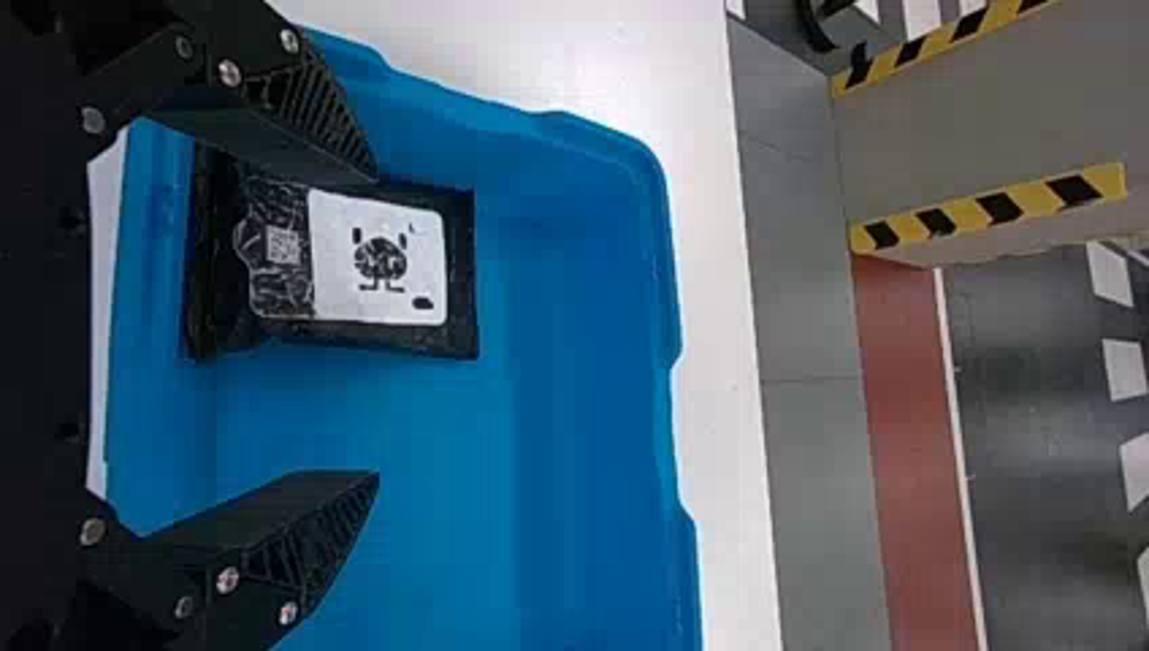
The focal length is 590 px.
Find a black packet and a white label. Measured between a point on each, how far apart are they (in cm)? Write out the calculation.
Black packet: pixel (329, 267), depth ≈ 24.5 cm
White label: pixel (378, 240), depth ≈ 26.5 cm
Difference in the image plane ≈ 2.0 cm
Depth difference = 26.5 − 24.5 = 2.0 cm
Total distance = √(difference in the image plane² + depth difference²) = √(2.0² + 2.0²) = 2.8 cm
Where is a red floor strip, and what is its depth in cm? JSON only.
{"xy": [903, 362], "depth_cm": 243.0}
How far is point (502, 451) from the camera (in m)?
0.323
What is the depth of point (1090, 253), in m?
5.086
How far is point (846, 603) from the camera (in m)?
1.912
